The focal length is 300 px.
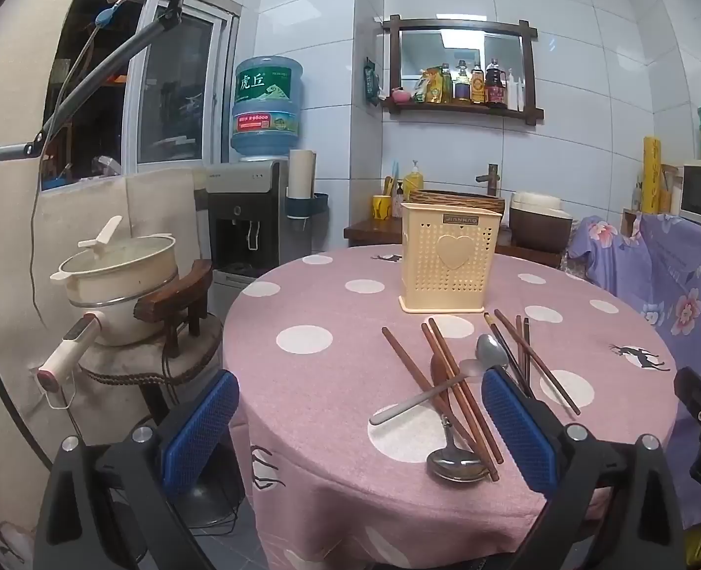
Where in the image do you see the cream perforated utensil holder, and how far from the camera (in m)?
[451, 259], 0.414 m

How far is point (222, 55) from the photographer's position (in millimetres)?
925

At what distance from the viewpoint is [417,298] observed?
44.0 centimetres

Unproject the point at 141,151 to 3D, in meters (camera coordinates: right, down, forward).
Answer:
(-0.719, -0.453, 0.778)

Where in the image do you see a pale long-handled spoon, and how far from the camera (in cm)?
[419, 399], 25.9 cm

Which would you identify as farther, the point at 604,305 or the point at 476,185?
the point at 476,185

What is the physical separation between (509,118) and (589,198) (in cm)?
55.2

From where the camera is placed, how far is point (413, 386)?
0.29 m

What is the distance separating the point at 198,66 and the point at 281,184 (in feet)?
2.27

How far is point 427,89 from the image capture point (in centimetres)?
115.0

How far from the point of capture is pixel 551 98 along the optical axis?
99.6cm

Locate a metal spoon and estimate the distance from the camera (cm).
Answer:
[453,461], 17.9 cm

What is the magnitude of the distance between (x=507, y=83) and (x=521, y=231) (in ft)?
2.44

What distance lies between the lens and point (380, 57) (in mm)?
1188

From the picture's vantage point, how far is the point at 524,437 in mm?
68

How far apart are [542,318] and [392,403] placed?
1.043 feet

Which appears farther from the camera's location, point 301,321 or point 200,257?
point 200,257

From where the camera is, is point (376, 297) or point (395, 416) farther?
point (376, 297)

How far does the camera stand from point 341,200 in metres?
1.16

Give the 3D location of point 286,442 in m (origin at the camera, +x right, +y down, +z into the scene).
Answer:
(-0.052, 0.127, 0.218)
